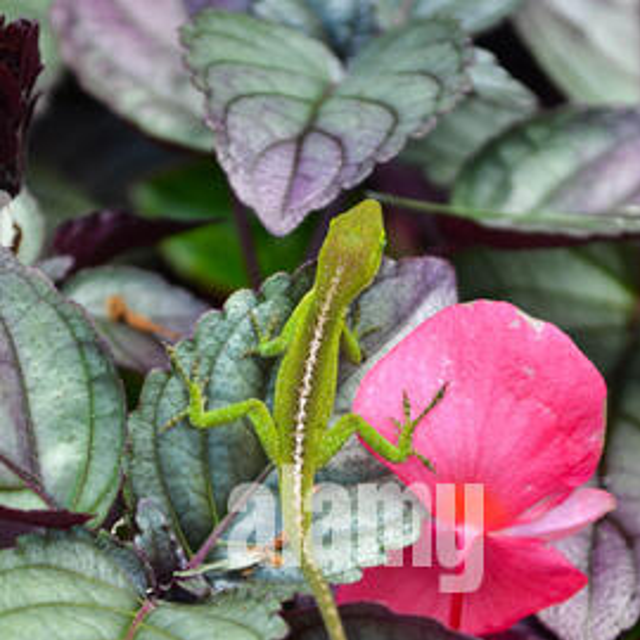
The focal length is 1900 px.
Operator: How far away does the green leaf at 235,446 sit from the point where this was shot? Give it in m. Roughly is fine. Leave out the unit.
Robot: 0.33
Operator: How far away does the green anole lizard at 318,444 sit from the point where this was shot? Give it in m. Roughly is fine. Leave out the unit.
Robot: 0.33
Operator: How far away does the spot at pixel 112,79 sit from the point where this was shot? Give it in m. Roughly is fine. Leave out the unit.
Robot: 0.44
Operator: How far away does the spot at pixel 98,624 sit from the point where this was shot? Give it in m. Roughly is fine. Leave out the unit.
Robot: 0.30
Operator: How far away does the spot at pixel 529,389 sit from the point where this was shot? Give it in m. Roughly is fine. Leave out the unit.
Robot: 0.31
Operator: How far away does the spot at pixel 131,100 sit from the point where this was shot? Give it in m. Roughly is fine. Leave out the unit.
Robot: 0.44
